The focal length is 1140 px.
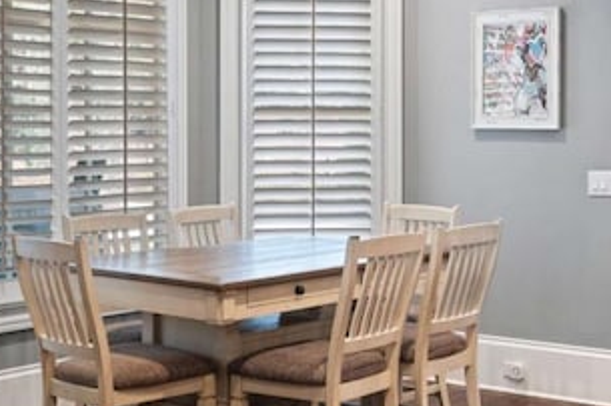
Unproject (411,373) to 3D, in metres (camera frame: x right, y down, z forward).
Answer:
(0.38, 0.61, 4.14)

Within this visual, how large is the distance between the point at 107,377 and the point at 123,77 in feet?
6.98

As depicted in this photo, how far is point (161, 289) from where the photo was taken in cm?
385

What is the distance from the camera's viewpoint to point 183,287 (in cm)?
376

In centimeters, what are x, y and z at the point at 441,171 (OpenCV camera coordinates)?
(69, -16, 577)

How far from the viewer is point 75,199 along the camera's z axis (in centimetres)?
523

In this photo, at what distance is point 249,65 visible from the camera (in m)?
5.75

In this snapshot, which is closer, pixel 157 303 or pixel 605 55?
pixel 157 303

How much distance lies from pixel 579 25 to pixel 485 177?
0.89 metres

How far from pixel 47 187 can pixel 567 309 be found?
2.45 meters

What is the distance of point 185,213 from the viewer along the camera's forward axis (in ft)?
16.7

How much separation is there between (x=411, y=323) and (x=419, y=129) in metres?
1.59

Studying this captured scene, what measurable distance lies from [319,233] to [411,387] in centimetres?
106

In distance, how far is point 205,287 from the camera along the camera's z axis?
368cm

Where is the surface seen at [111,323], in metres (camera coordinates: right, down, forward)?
(-0.89, 0.55, 5.40)

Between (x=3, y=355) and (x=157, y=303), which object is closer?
(x=157, y=303)

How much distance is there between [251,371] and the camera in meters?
3.86

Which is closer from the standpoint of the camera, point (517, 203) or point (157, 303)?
point (157, 303)

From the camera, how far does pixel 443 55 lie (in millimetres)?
5730

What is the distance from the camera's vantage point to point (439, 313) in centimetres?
413

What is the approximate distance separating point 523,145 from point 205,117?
1.59 meters
